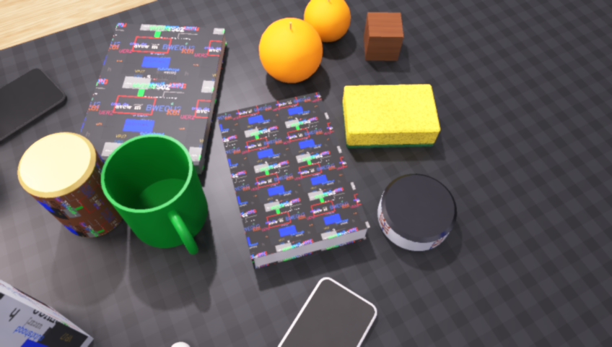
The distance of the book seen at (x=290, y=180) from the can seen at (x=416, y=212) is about 145 millimeters.
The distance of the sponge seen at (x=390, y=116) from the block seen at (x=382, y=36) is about 125 millimeters.
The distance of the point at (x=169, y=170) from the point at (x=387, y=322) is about 300 millimeters.
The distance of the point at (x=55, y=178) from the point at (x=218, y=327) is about 219 millimeters.
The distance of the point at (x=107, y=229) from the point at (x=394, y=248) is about 325 millimeters.
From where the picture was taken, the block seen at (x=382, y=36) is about 644 millimeters away.
